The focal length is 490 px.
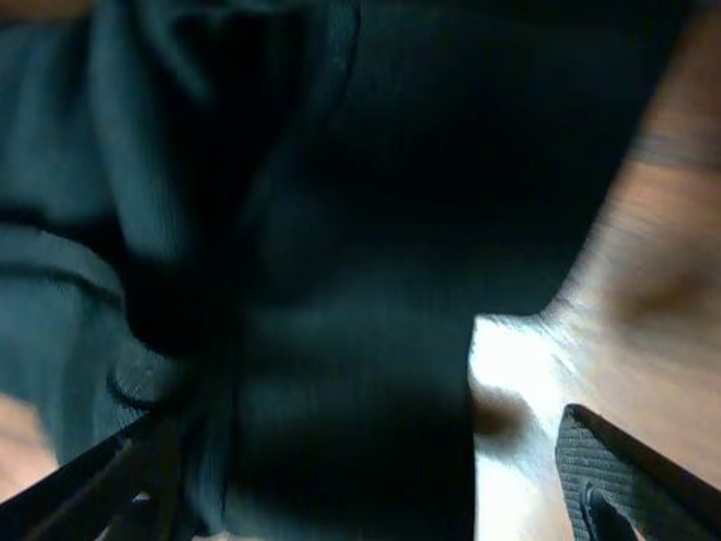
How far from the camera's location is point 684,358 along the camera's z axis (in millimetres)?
105

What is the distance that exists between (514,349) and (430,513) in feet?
0.181

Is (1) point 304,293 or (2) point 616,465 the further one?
(1) point 304,293

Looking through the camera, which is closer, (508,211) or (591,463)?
(591,463)

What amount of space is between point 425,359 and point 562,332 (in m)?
0.035

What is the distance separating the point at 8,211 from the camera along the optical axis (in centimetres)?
15.6

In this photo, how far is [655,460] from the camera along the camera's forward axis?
7.1 centimetres

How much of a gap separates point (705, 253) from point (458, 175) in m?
0.052

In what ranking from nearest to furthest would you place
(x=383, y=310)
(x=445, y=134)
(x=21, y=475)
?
(x=445, y=134) → (x=383, y=310) → (x=21, y=475)

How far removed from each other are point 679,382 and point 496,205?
0.188 ft

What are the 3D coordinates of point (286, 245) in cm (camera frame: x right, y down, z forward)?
(-1.9, -0.6, 12.5)

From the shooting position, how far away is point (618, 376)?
0.113 m

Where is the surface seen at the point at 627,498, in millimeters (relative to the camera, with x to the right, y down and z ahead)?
(38, 32, 68)

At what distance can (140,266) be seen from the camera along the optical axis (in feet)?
0.446

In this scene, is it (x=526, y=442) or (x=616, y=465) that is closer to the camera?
(x=616, y=465)

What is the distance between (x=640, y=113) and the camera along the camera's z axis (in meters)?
0.091

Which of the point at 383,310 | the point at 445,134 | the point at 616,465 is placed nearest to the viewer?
the point at 616,465

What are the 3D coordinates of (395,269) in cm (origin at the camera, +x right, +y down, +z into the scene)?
(0.9, 0.0, 12.0)

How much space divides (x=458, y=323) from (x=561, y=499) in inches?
2.33

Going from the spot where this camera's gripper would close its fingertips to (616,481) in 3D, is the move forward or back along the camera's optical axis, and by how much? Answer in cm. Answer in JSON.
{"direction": "back", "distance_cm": 2.4}

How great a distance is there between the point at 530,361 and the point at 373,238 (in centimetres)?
5.0

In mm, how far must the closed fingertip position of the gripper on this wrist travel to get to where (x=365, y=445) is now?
45

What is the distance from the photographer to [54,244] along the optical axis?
0.152m

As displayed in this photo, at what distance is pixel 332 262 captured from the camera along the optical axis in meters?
0.123

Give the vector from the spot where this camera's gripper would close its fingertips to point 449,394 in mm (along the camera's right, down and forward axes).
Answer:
(24, -1, 37)

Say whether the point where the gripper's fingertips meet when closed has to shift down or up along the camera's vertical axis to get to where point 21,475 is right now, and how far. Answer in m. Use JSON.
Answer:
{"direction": "down", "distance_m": 0.082}

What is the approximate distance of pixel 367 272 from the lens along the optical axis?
0.122 meters
